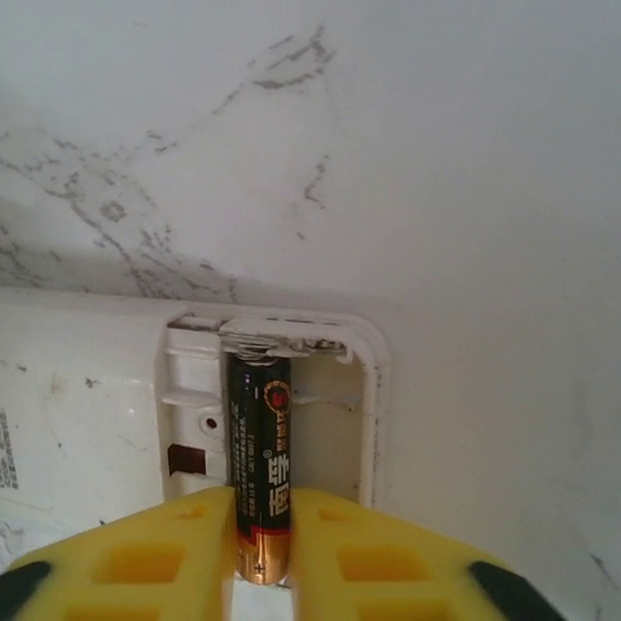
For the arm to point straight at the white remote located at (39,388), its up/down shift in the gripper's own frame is 2 cm up.
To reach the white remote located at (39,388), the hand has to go left.
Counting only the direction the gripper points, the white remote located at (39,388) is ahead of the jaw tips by 1 cm.
